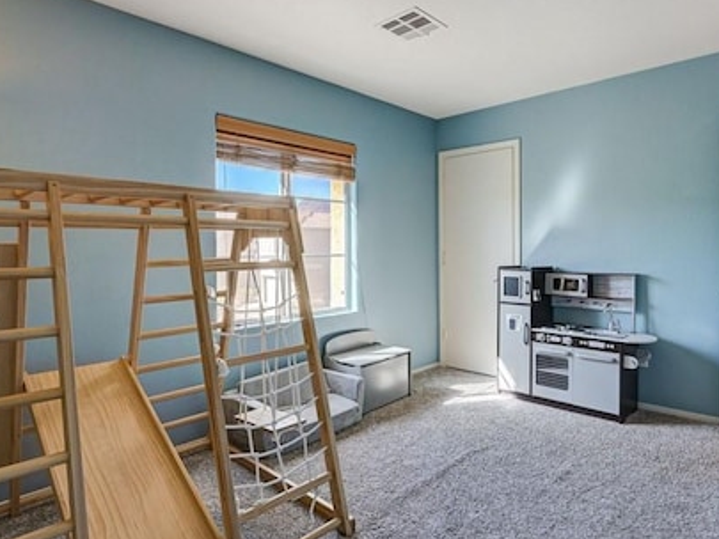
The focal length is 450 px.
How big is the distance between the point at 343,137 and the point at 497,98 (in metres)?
1.51

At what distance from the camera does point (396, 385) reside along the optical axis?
12.5ft

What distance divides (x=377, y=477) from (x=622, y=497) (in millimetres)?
1270

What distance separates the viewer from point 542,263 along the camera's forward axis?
4.13 m

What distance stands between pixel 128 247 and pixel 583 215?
11.5 feet

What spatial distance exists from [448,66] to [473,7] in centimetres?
87

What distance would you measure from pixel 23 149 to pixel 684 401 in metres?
4.55

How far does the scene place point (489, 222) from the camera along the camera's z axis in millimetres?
4434

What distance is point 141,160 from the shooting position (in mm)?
2726

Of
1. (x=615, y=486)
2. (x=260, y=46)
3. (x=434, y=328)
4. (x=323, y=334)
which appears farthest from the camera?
(x=434, y=328)

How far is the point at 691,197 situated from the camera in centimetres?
328

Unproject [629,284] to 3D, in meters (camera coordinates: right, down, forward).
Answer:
(2.18, 0.12, 3.60)

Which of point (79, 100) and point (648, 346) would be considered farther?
point (648, 346)

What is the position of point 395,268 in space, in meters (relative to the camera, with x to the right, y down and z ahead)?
(0.35, -0.02, 4.40)

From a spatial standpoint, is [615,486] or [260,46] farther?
[260,46]

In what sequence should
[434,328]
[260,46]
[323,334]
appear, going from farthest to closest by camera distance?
[434,328]
[323,334]
[260,46]

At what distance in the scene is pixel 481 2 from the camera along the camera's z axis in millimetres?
2443

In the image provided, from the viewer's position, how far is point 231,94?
122 inches

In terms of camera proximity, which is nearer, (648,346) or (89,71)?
(89,71)

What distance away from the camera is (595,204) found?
378 cm

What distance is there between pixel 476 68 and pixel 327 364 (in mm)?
2605

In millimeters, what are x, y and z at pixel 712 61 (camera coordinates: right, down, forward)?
(2540, -1500, 3117)

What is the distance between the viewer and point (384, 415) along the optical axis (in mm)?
3528
